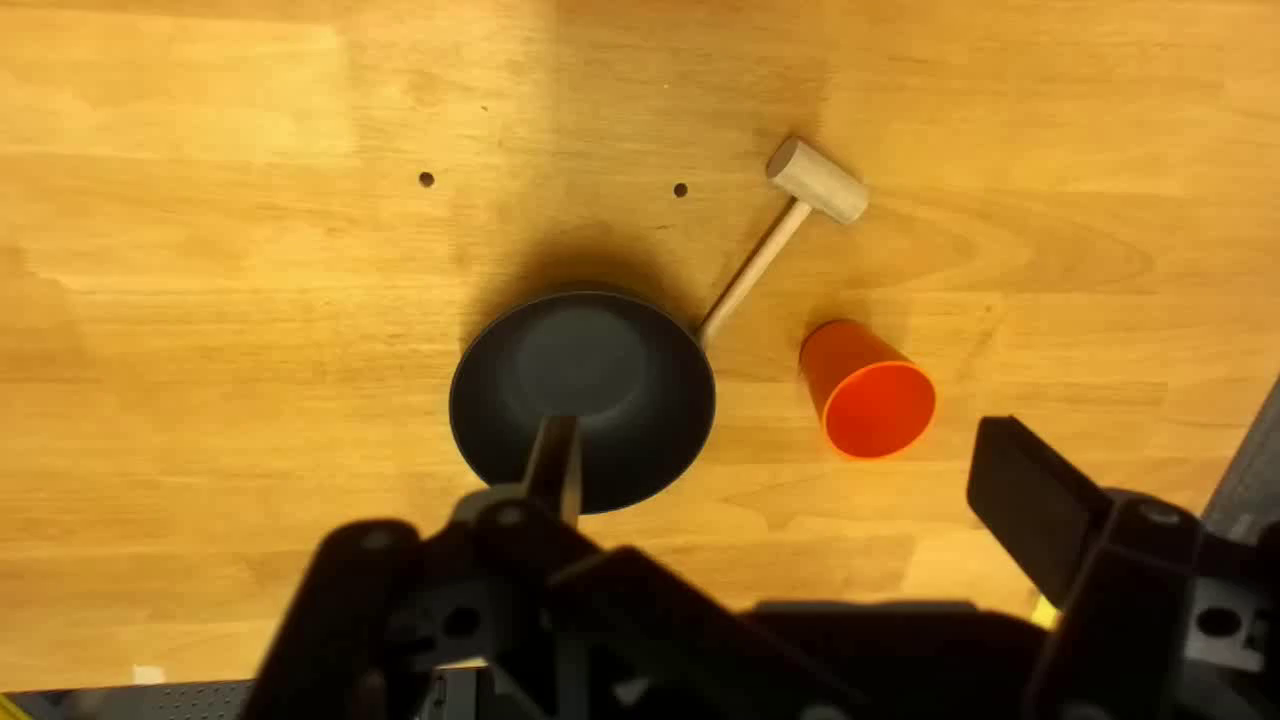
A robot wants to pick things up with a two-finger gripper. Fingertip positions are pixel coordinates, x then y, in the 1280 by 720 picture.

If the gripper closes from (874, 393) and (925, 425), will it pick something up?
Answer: Yes

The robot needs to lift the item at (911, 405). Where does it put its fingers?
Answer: [[812, 428], [924, 357]]

